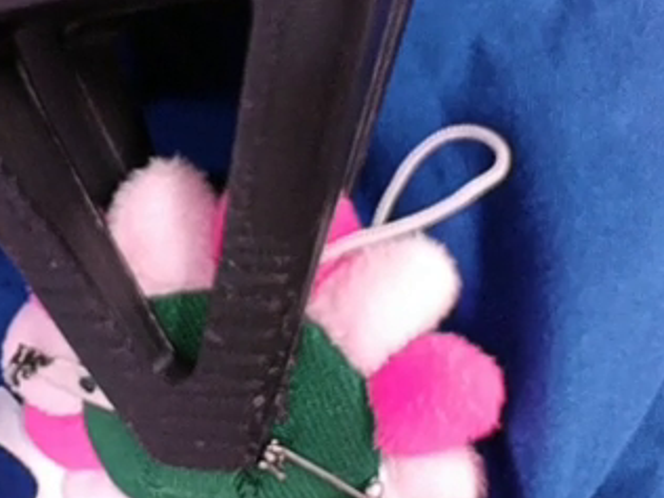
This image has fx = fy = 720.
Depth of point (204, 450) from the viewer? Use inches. ~3.5 inches
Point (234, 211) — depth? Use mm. ~71 millimetres
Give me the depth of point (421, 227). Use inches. ~4.3 inches
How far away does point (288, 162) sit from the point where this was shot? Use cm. ~6.5 centimetres
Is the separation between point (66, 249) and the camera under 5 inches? yes
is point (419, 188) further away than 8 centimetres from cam yes
